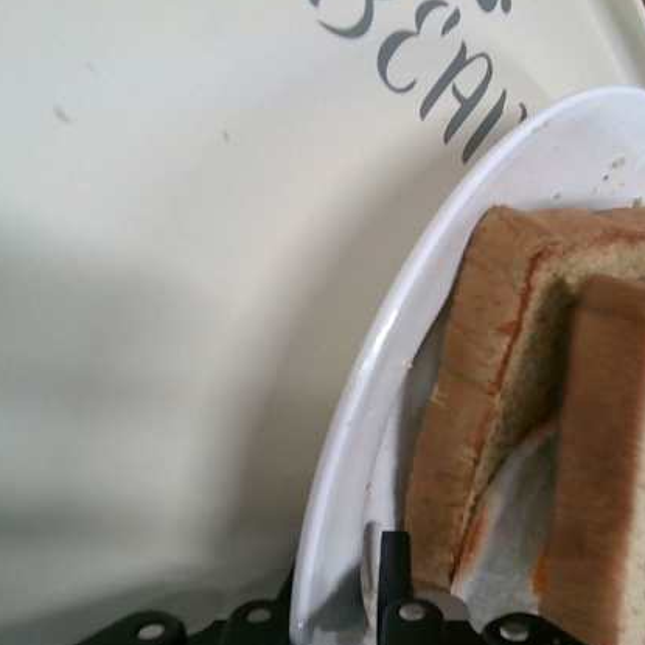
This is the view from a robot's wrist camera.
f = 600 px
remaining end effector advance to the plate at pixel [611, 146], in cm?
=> 1.5 centimeters
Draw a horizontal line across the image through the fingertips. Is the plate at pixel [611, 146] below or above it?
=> above
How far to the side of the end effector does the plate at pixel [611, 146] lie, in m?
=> 0.072 meters to the right
